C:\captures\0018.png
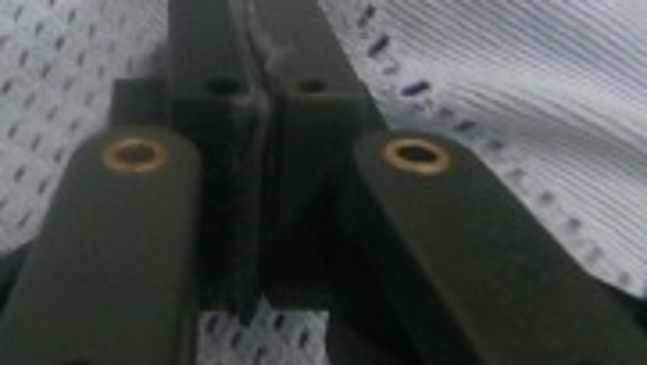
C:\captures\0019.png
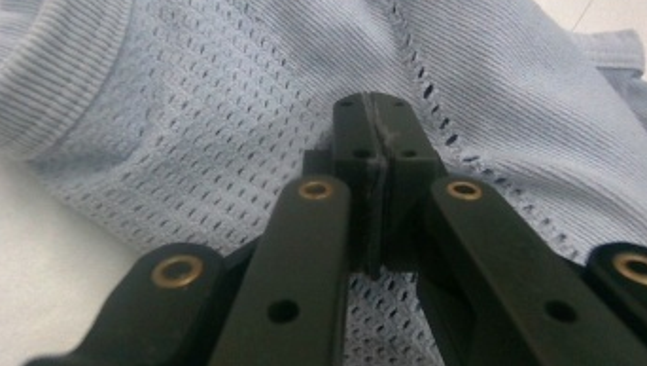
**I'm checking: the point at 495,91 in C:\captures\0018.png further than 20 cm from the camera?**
no

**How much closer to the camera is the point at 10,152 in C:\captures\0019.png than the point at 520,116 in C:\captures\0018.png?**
2.5 cm

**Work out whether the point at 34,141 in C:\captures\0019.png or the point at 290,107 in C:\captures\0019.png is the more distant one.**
the point at 290,107 in C:\captures\0019.png

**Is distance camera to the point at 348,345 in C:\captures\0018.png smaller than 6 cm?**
no

